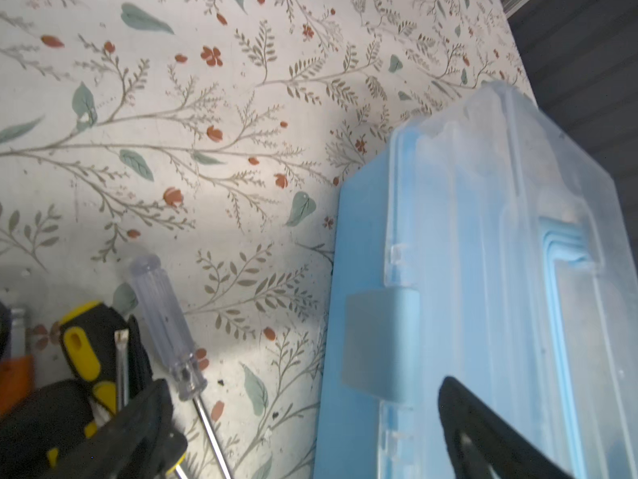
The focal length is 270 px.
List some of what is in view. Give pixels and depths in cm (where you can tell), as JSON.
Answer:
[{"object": "yellow-and-black handle", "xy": [88, 349], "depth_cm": 11.3}, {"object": "clear-handled screwdriver", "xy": [163, 316]}]

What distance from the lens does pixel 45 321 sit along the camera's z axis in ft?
0.409

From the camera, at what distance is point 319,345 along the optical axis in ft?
0.645

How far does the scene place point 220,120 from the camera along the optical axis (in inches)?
7.61

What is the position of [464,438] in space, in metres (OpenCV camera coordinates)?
(0.043, 0.055, 0.083)

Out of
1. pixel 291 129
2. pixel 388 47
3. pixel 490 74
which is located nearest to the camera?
pixel 291 129

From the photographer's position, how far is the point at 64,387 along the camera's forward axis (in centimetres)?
11.0

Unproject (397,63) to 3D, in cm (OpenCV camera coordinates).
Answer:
(9.2, -19.4, 32.6)

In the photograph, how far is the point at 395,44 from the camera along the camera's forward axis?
333 mm

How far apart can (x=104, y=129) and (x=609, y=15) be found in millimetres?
786

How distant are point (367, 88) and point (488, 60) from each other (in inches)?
12.40

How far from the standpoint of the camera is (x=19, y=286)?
122 mm

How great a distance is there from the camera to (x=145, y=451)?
0.080m

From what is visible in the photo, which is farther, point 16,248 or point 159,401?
point 16,248

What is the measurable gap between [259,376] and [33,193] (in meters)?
0.154

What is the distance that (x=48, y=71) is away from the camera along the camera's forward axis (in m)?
0.145

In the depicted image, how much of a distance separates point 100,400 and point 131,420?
0.065 meters

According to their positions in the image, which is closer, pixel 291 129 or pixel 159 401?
pixel 159 401
